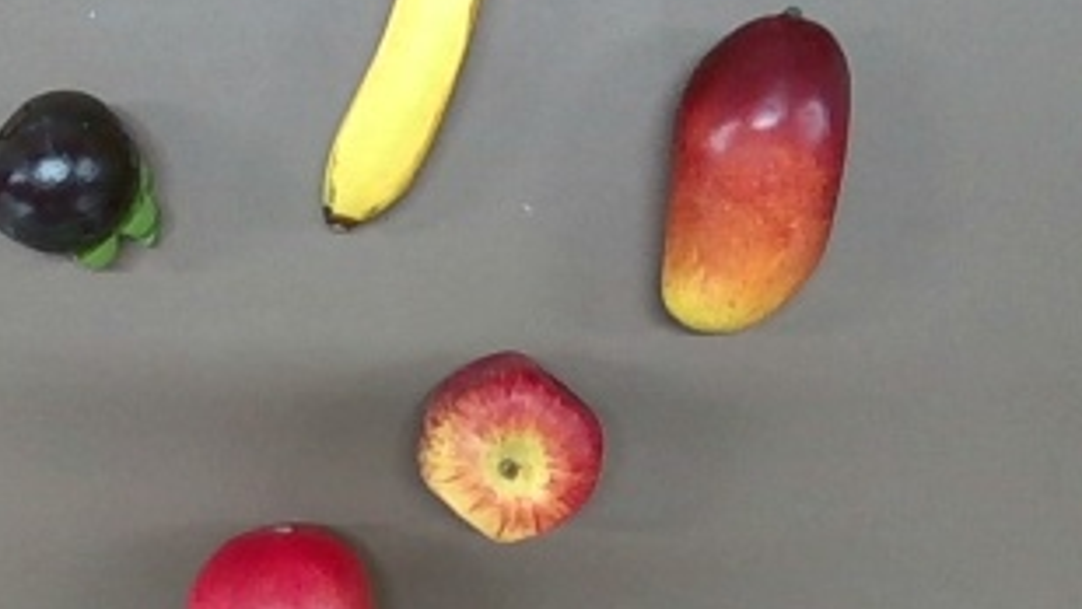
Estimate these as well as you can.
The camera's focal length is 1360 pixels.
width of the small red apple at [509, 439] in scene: 69 millimeters
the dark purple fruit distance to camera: 503 millimeters
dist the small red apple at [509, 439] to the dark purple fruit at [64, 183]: 190 millimeters
